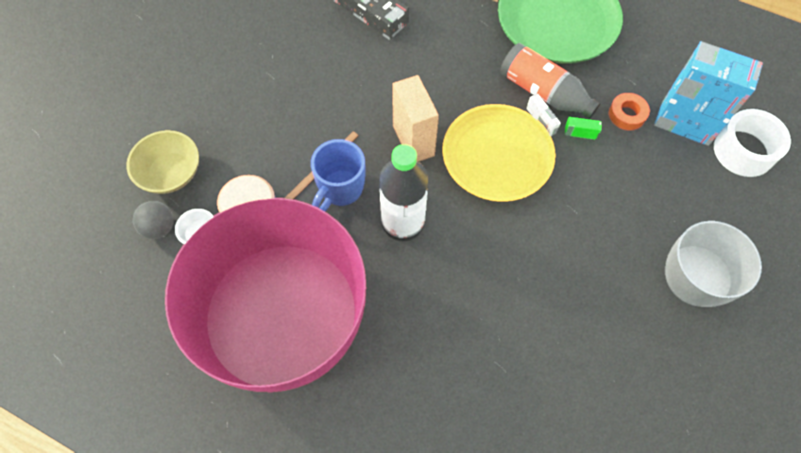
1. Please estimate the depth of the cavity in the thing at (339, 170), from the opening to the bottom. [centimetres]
7.6
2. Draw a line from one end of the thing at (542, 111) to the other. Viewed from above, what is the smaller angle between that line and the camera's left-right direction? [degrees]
61
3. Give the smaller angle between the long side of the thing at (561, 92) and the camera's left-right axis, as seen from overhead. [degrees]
39
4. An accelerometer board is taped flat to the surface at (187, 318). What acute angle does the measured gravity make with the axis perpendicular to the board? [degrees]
80
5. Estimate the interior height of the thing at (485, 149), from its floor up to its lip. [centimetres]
1.6
